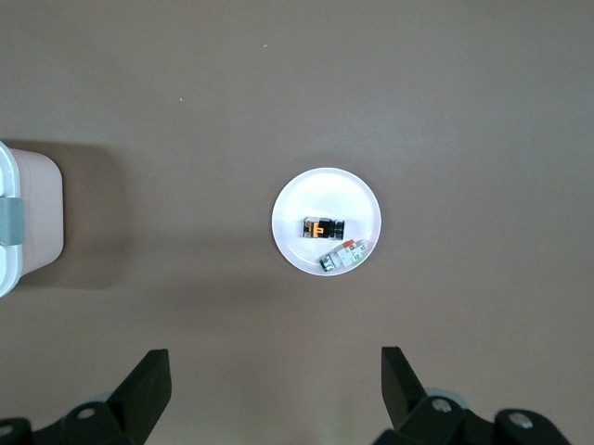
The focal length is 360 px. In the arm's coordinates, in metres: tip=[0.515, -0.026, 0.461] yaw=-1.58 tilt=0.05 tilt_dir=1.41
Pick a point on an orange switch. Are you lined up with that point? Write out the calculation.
Orange switch: pixel (322, 226)
Where the gripper would land: (302, 230)
Gap right in the image ≈ 0.033 m
Gap up in the image ≈ 0.008 m
Image right, in the arm's axes = (cos(yaw), sin(yaw)) = (cos(-1.58), sin(-1.58)) = (-0.009, -1.000)
Image up, in the arm's axes = (-sin(yaw), cos(yaw)) = (1.000, -0.009)
Move = gap right × image right + gap up × image up = 0.033 × (-0.009, -1.000) + 0.008 × (1.000, -0.009) = (0.008, -0.033) m
Goal = tip + move = (0.515, -0.026) + (0.008, -0.033) = (0.523, -0.059) m
Distance to move = √(0.008² + (-0.033)²) = 0.034 m
Lined up (within 0.02 m)? 0.034 ≥ 0.02, so no
